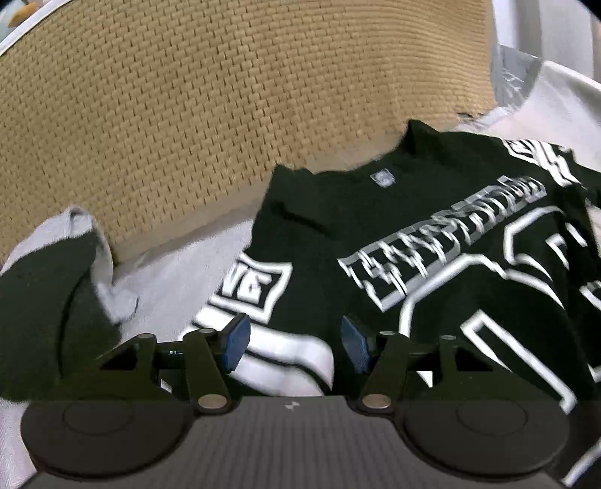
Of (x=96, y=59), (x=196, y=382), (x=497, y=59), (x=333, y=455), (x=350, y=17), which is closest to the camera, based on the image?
(x=333, y=455)

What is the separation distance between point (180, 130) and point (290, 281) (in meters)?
0.21

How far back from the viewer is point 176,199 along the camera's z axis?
313 millimetres

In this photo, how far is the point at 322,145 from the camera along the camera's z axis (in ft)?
1.13

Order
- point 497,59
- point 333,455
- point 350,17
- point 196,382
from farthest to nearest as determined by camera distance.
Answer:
point 497,59, point 350,17, point 196,382, point 333,455

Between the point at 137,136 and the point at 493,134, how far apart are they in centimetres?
56.1

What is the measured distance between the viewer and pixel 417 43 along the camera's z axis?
1.071 ft

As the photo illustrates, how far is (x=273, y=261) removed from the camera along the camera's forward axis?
0.908 ft

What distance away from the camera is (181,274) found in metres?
0.31

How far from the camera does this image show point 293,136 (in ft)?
1.08

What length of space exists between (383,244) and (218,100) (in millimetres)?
241

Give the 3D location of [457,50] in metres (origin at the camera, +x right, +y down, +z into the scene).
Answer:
(0.298, -0.373, 0.353)

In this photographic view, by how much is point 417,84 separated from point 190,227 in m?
0.40

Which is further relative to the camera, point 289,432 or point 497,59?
point 497,59

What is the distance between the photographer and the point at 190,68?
0.25 meters

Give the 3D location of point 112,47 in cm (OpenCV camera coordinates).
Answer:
(-20.8, -22.9, 19.8)

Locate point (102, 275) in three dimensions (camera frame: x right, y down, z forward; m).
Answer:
(-0.220, 0.027, 0.259)

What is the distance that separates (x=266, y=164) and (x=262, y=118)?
58 mm

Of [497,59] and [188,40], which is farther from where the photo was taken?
[497,59]

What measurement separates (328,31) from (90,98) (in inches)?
12.07

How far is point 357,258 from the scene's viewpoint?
258 millimetres

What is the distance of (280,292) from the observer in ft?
0.84

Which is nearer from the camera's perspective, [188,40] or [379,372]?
[379,372]
